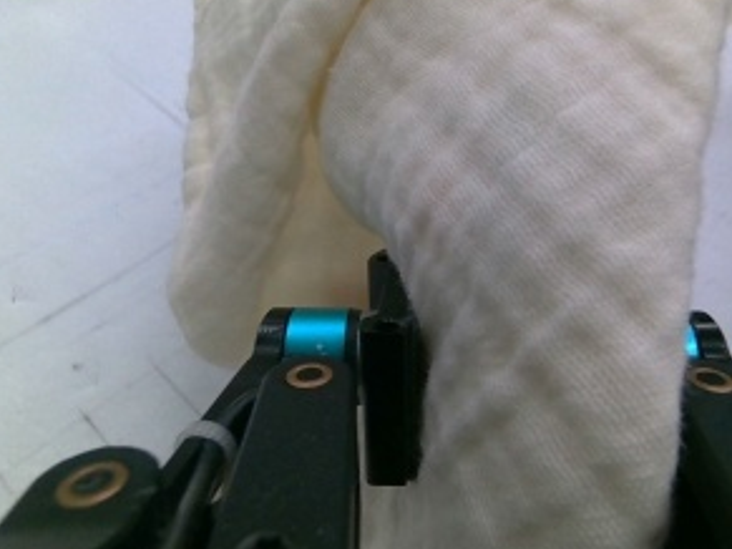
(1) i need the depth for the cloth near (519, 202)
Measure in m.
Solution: ~0.061 meters
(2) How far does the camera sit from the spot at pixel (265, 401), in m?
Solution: ~0.072 meters
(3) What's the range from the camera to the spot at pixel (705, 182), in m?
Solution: ~0.227 meters
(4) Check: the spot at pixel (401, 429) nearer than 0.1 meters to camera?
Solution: yes
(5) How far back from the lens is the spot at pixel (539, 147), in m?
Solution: ~0.060 meters
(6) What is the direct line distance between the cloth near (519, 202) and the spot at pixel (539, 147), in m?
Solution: ~0.007 meters
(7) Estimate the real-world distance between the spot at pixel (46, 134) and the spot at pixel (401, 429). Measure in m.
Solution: ~0.185 meters
